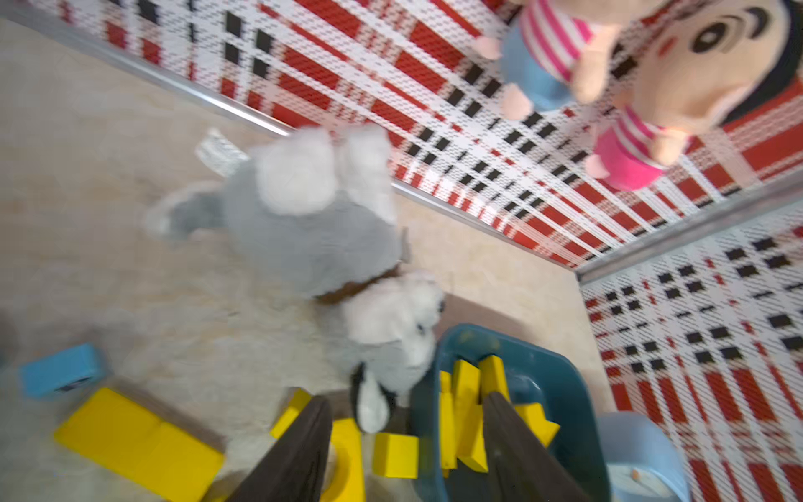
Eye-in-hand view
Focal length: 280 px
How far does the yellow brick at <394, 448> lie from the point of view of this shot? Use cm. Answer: 24.7 cm
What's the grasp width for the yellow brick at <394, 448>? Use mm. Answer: 40 mm
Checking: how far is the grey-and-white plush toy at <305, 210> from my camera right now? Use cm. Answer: 21.8 cm
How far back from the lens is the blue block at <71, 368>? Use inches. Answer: 6.7 in
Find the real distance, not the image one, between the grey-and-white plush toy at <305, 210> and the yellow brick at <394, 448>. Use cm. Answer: 20.5 cm
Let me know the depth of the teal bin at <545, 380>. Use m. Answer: 0.397 m
